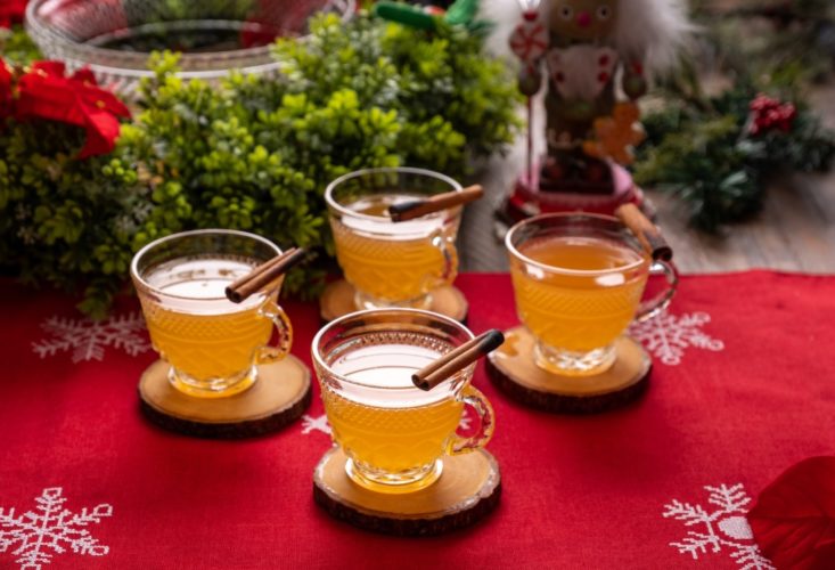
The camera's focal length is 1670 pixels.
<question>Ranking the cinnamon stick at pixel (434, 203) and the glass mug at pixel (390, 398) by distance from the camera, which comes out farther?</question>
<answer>the cinnamon stick</answer>
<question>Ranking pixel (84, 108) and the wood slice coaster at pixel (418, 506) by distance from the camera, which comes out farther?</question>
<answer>pixel (84, 108)</answer>
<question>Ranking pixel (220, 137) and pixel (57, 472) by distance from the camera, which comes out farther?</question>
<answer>pixel (220, 137)</answer>
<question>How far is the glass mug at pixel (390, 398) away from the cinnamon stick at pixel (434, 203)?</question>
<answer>19.3cm</answer>
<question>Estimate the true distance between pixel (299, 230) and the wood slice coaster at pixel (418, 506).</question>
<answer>24.6cm</answer>
